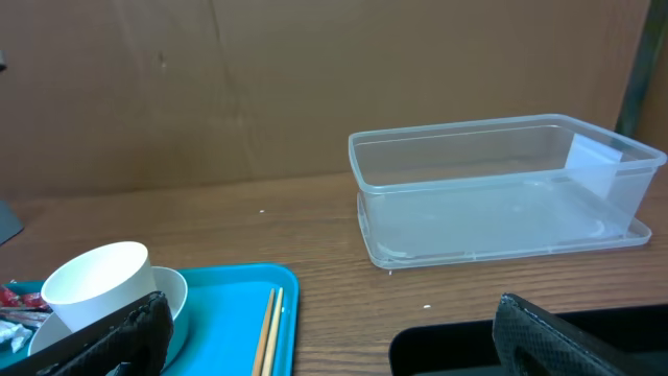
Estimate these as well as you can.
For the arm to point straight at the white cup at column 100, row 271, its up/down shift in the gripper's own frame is 11.9 cm down.
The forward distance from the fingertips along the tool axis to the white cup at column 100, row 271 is 16.4 cm.
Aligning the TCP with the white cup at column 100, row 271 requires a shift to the left.
